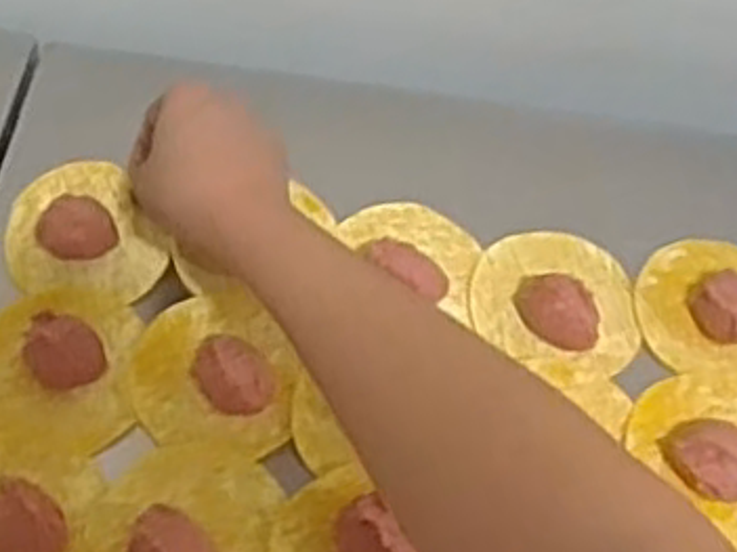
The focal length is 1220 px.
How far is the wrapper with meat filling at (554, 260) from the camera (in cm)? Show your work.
Endpoints: (469, 304), (633, 304)
True size: about 7.8 cm
Apparent size = 633 - 469 = 164 px
Distance from the camera = focal length * true size / apparent size = 1220 * 7.8 / 164 = 58.0 cm
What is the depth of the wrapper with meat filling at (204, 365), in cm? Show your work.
Endpoints: (229, 290), (229, 452)
True size: about 7.2 cm
Apparent size = 452 - 290 = 162 px
Distance from the camera = focal length * true size / apparent size = 1220 * 7.2 / 162 = 54.2 cm
